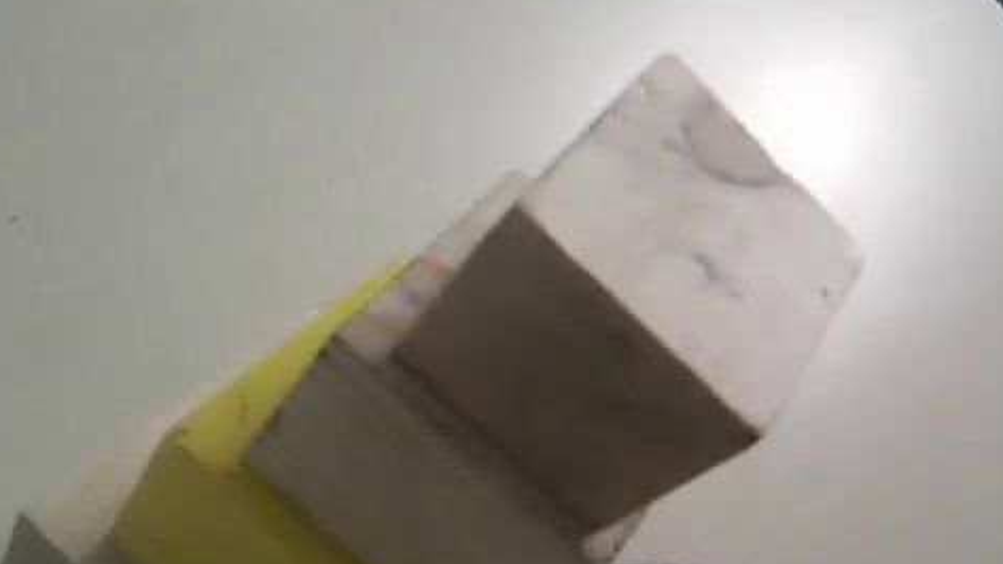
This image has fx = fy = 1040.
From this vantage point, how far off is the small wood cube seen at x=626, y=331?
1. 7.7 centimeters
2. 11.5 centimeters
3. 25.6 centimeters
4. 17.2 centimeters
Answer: 2.
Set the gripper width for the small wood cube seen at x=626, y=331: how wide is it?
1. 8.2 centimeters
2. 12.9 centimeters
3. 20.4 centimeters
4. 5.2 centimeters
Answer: 4.
